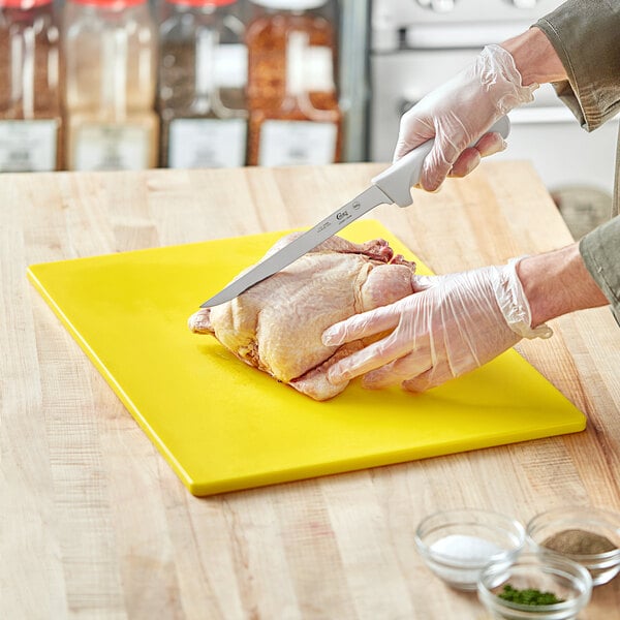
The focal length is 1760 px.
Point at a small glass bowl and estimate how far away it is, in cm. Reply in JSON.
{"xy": [467, 544], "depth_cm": 132.6}
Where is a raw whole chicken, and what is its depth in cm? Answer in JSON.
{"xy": [308, 309], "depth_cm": 157.9}
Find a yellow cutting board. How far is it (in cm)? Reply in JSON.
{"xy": [247, 402], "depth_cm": 153.6}
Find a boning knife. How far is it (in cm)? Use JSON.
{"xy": [346, 215], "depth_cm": 161.3}
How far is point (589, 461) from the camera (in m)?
1.48
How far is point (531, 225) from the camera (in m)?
1.89
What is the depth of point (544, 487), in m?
1.44
